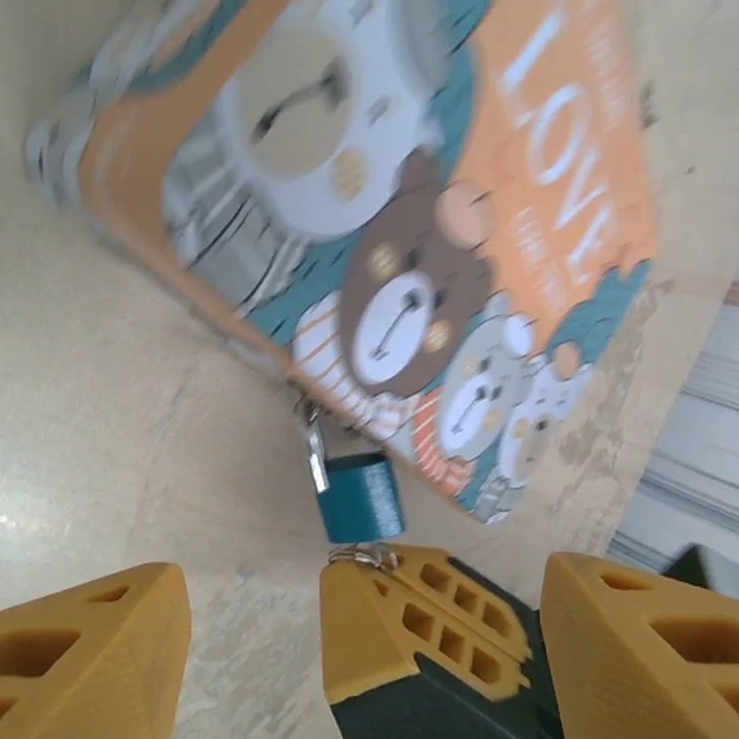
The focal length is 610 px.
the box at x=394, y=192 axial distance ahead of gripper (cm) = 6.0
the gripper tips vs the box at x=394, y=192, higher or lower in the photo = lower
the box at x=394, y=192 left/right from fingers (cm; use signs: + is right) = 0.5
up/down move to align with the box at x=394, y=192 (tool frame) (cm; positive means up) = 5.0
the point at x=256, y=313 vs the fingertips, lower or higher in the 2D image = higher
